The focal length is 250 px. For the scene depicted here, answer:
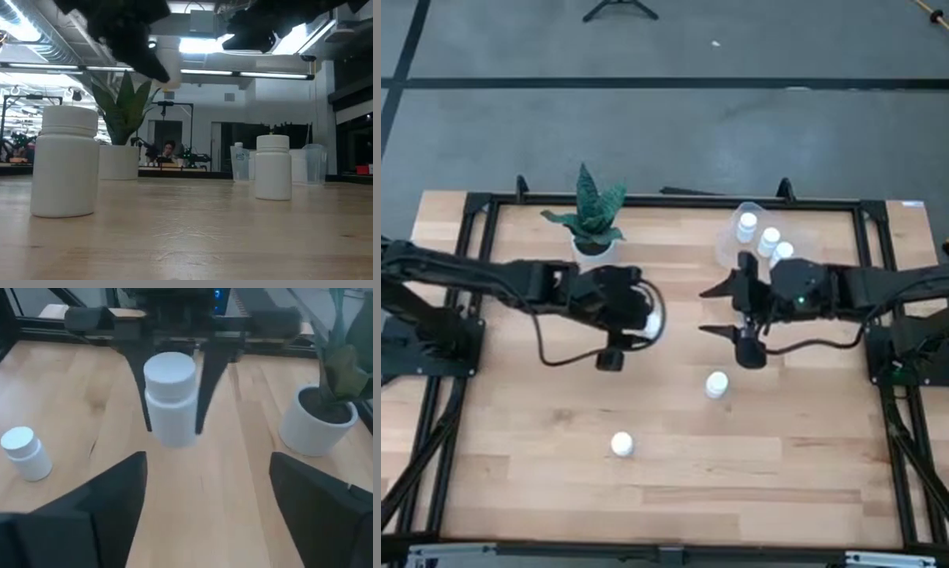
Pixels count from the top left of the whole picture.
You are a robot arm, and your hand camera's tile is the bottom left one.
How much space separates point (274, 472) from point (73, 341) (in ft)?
1.89

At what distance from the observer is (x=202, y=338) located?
0.19m

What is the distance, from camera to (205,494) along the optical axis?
34.5 cm

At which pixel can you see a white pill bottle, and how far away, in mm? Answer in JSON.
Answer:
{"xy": [170, 397], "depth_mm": 173}

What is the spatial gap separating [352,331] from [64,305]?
0.67 meters

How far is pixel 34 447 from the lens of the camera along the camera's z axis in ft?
1.00

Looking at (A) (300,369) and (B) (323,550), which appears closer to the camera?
(B) (323,550)

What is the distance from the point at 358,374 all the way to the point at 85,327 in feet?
0.92

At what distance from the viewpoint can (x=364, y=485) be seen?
37.8 cm

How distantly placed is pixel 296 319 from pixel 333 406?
0.765 feet

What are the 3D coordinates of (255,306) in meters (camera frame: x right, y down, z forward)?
(0.051, -0.090, 0.185)

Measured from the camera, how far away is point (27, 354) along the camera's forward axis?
1.699ft

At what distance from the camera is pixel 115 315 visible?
20.0 centimetres

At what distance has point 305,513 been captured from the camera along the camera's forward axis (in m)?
0.08

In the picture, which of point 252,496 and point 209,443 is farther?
point 209,443

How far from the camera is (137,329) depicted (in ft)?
0.64

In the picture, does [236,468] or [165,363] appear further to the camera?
[236,468]

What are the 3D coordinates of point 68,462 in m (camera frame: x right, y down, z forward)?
(-0.170, 0.048, 0.357)
